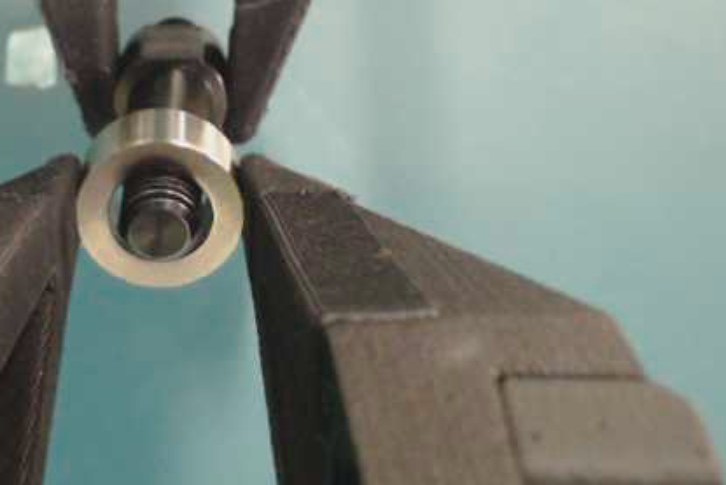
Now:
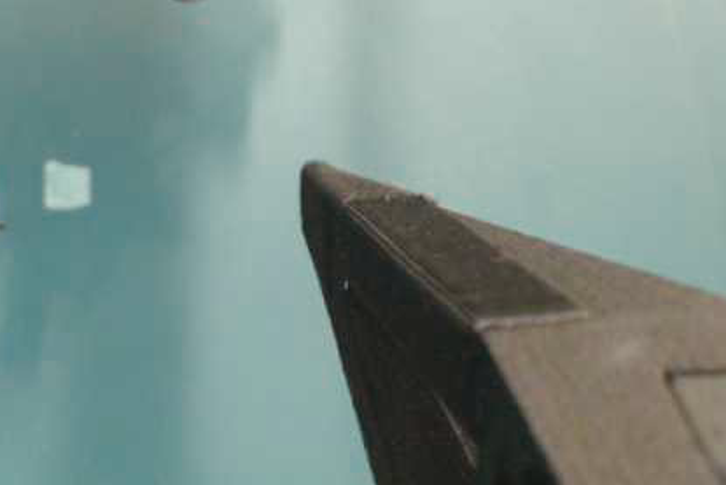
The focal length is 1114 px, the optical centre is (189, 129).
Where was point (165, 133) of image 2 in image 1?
[151, 367]
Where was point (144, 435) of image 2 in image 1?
out of view
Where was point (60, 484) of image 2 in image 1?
out of view
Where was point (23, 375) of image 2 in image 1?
out of view
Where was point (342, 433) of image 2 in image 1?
out of view
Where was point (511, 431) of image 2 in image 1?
on the gripper
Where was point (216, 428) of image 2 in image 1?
out of view
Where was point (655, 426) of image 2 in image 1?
on the gripper
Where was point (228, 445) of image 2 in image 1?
out of view
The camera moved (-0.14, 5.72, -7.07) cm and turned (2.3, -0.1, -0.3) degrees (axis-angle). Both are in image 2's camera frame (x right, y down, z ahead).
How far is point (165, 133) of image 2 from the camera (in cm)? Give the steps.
In image 1: (151, 367)
Lens distortion: small
Without the rotation = (151, 367) rotated by (-2.3, 0.1, 0.3) degrees = (151, 414)
Shift in y = 414 − 133 = 281 px
Pixels from centre = 414 − 129 = 285 px
Depth = (focal length × move down − pixels from centre × move ahead) / shift = (1114 × 5.72 − 285 × (-7.07)) / 281 = (6372.08 − (-2014.95)) / 281 = 8387.03 / 281 = 29.8 cm
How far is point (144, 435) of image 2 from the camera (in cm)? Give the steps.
In image 1: out of view, so can't triangulate
Depth by eye ≈ 26.1 cm
